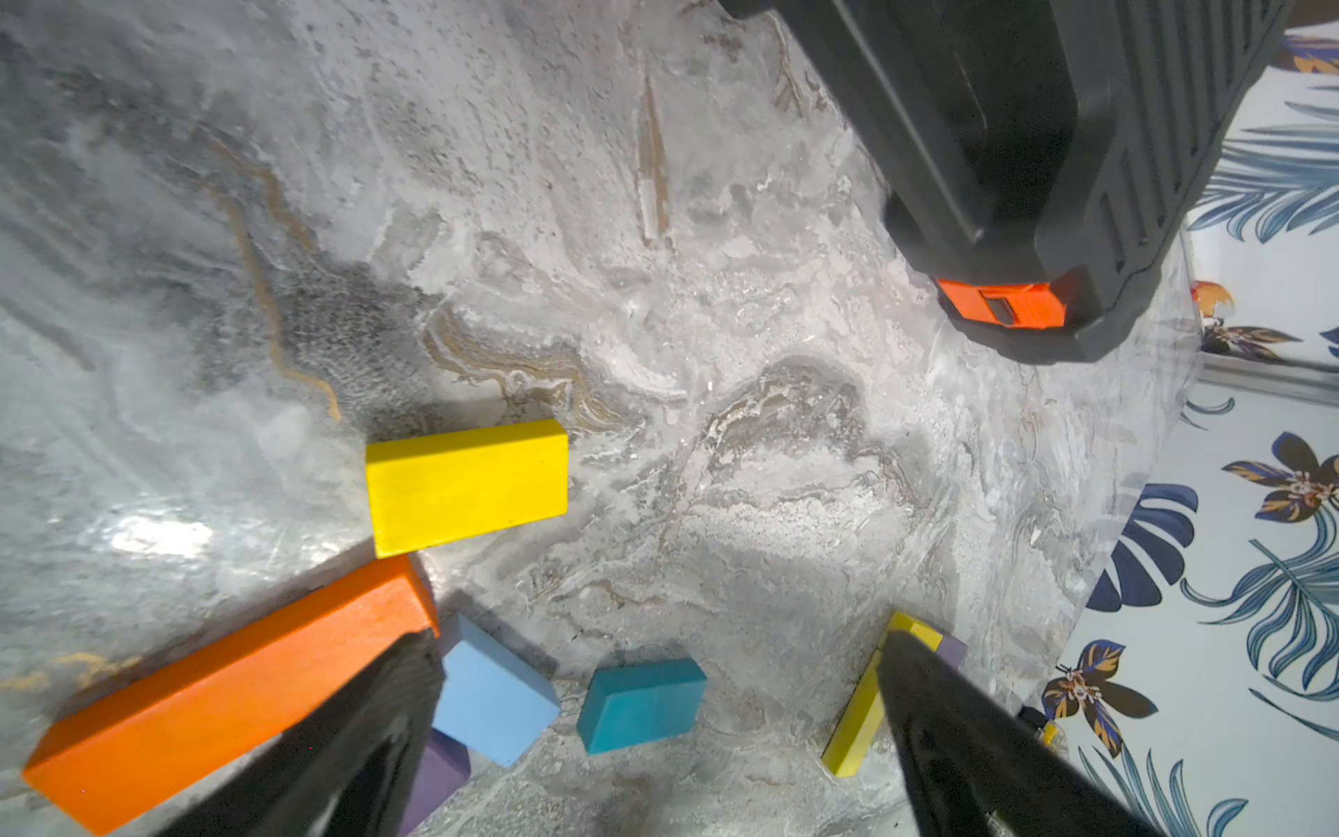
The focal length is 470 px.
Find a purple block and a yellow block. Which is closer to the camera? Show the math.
Purple block: pixel (434, 775), depth: about 16.8 cm
Yellow block: pixel (468, 485), depth: about 14.8 cm
Comparison: 14.8 < 16.8
Closer: yellow block
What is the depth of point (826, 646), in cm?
31.4
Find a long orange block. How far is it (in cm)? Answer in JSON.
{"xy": [217, 696], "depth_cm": 12.9}
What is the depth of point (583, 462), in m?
0.18
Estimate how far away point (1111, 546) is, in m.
0.62
